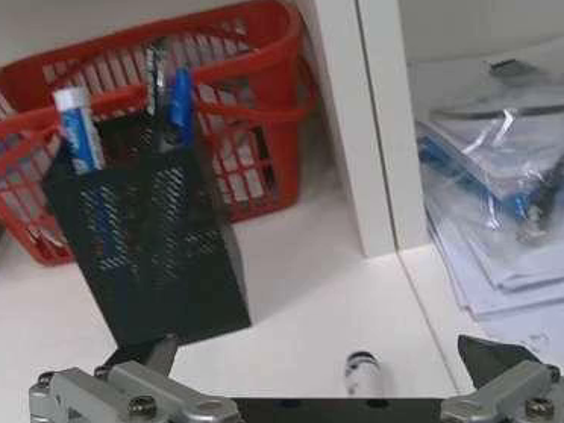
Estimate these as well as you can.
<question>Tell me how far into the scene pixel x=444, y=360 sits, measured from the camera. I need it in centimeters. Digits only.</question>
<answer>26.9</answer>
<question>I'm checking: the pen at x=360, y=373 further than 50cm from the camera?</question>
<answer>no</answer>
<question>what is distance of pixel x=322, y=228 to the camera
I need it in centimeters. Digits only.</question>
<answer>38.6</answer>
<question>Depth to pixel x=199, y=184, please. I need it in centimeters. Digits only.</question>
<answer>27.6</answer>
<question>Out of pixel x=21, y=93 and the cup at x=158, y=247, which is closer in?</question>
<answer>cup at x=158, y=247</answer>
